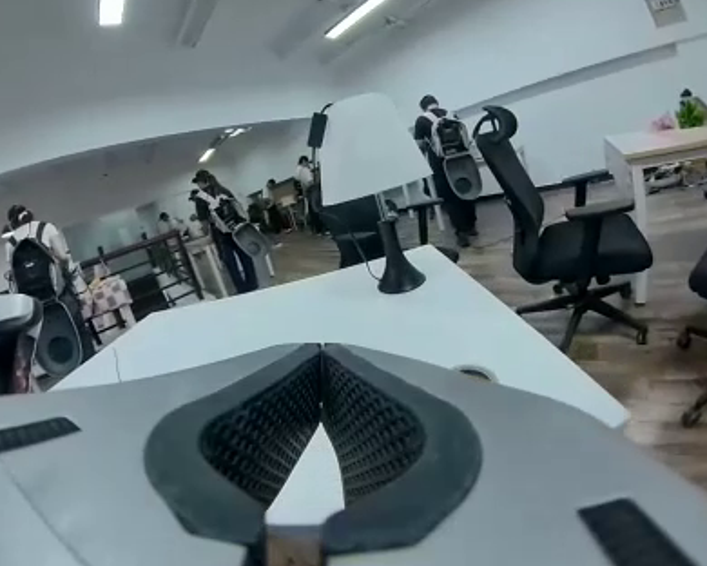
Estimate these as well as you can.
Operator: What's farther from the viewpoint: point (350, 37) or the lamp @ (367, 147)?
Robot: point (350, 37)
